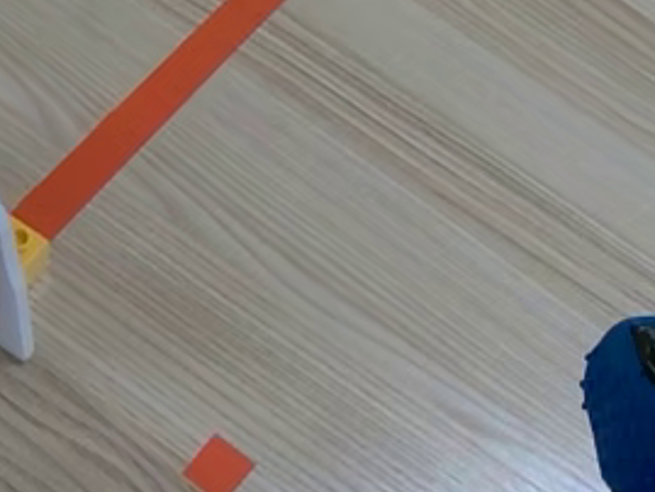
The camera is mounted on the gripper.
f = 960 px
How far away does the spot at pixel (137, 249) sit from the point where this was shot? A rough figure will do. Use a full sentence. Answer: In camera coordinates, the spot at pixel (137, 249) has a depth of 375 mm.
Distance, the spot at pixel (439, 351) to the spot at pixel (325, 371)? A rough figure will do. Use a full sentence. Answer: The Euclidean distance from the spot at pixel (439, 351) to the spot at pixel (325, 371) measures 49 mm.
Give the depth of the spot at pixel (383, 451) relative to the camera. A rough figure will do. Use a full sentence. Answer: Along the camera's viewing axis, the spot at pixel (383, 451) is 362 mm out.
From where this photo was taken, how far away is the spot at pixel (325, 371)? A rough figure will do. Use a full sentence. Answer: The spot at pixel (325, 371) appears at a camera distance of 371 mm.
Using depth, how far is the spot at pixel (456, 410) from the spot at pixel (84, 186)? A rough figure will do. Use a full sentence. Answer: The vector from the spot at pixel (456, 410) to the spot at pixel (84, 186) has a length of 173 mm.
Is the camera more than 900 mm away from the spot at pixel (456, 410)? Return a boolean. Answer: False
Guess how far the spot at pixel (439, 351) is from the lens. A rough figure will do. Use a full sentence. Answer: Looking through the camera, the spot at pixel (439, 351) is about 386 mm away.
